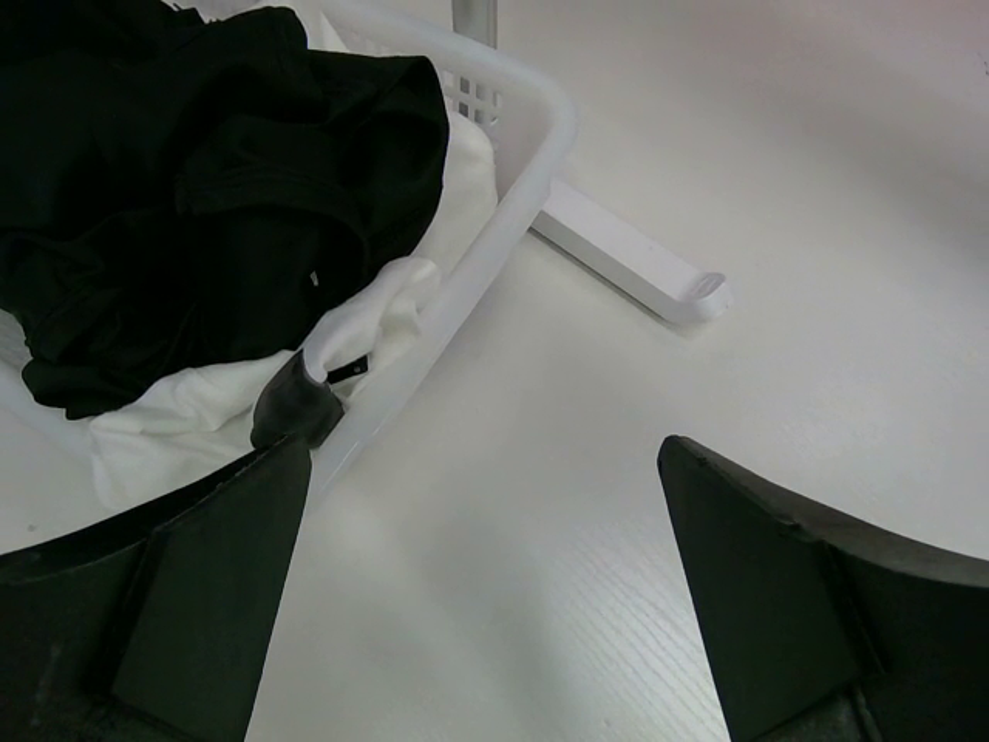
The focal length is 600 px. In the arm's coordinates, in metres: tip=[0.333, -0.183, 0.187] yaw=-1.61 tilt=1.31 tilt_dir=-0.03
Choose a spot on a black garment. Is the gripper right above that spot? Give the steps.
Black garment: at (210, 181)
Where the gripper would land: (505, 563)
Error right in the picture ≈ -0.097 m
Error up in the picture ≈ 0.100 m
Picture right, in the arm's axes = (cos(yaw), sin(yaw)) = (cos(-1.61), sin(-1.61)) = (-0.039, -0.999)
Picture up, in the arm's axes = (-sin(yaw), cos(yaw)) = (0.999, -0.039)
Move = error right × picture right + error up × picture up = -0.097 × (-0.039, -0.999) + 0.100 × (0.999, -0.039) = (0.104, 0.093) m
Target = tip + move = (0.333, -0.183) + (0.104, 0.093) = (0.437, -0.090) m
Length of the move = √(0.104² + 0.093²) = 0.140 m
Lined up (within 0.02 m)? 0.140 ≥ 0.02, so no
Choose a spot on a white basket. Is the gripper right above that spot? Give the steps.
White basket: at (516, 104)
Where the gripper would land: (505, 563)
Error right in the picture ≈ 0.008 m
Error up in the picture ≈ 0.210 m
Picture right, in the arm's axes = (cos(yaw), sin(yaw)) = (cos(-1.61), sin(-1.61)) = (-0.039, -0.999)
Picture up, in the arm's axes = (-sin(yaw), cos(yaw)) = (0.999, -0.039)
Move = error right × picture right + error up × picture up = 0.008 × (-0.039, -0.999) + 0.210 × (0.999, -0.039) = (0.209, -0.016) m
Target = tip + move = (0.333, -0.183) + (0.209, -0.016) = (0.542, -0.199) m
Length of the move = √(0.209² + (-0.016)²) = 0.210 m
Lined up (within 0.02 m)? 0.210 ≥ 0.02, so no
